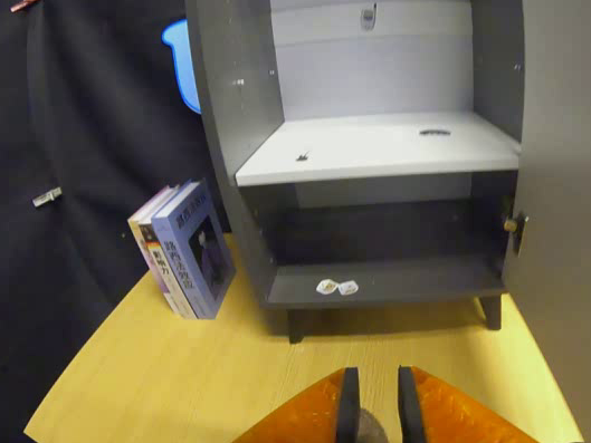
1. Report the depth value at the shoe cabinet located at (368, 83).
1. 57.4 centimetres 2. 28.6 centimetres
1
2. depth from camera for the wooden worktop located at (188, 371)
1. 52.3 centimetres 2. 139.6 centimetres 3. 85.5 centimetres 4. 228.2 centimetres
1
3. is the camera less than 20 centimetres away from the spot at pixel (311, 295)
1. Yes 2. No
2
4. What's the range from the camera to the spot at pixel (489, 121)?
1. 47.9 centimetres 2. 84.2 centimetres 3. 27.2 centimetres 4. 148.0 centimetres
1
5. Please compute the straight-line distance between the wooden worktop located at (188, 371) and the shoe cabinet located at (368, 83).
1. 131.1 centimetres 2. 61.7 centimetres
2
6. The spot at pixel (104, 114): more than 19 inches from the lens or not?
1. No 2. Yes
2
